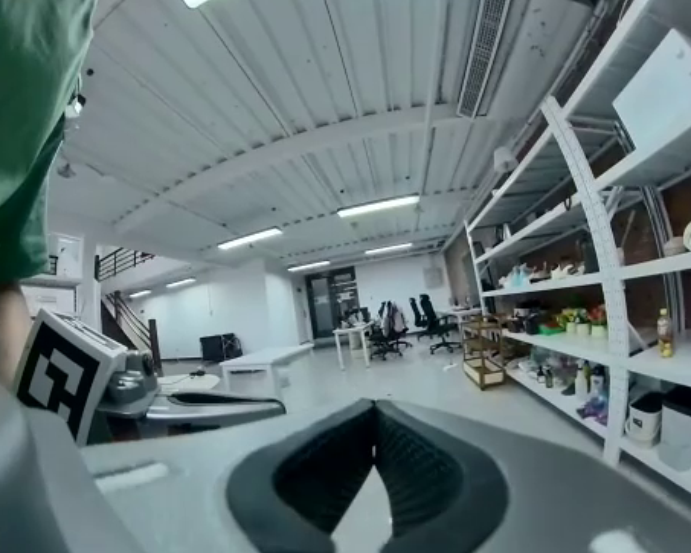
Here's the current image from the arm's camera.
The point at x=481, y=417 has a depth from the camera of 147 cm.
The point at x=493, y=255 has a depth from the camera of 214 cm.
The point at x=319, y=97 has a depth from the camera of 176 cm.
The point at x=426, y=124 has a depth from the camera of 186 cm.
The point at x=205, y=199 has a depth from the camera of 298 cm.
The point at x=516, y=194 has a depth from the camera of 167 cm.
